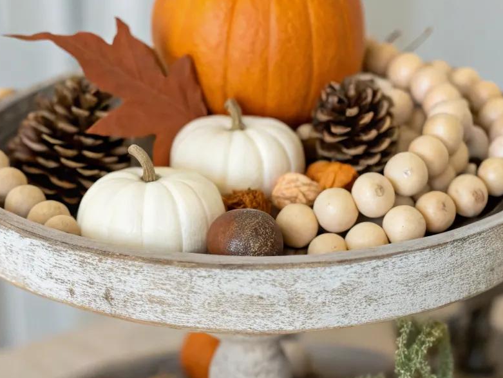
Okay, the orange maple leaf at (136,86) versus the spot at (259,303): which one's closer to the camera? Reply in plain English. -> Weighing the orange maple leaf at (136,86) against the spot at (259,303) for camera distance, the nearer is the spot at (259,303).
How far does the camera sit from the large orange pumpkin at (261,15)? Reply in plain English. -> Relative to the camera, the large orange pumpkin at (261,15) sits at a depth of 82.0 cm.
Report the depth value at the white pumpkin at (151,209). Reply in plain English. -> From the viewpoint of this photo, the white pumpkin at (151,209) is 72.9 cm away.
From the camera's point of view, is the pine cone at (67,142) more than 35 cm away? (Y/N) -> Y
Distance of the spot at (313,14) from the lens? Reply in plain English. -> The spot at (313,14) lies at roughly 83.0 cm from the camera.
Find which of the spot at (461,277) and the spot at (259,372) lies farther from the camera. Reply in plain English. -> Given the spot at (461,277) and the spot at (259,372), the farther one from the lens is the spot at (259,372).
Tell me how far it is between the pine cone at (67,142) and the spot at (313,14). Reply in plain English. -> The real-world distance between the pine cone at (67,142) and the spot at (313,14) is approximately 15.3 cm.
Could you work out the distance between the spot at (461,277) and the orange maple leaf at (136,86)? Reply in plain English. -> The actual distance between the spot at (461,277) and the orange maple leaf at (136,86) is close to 21.8 cm.
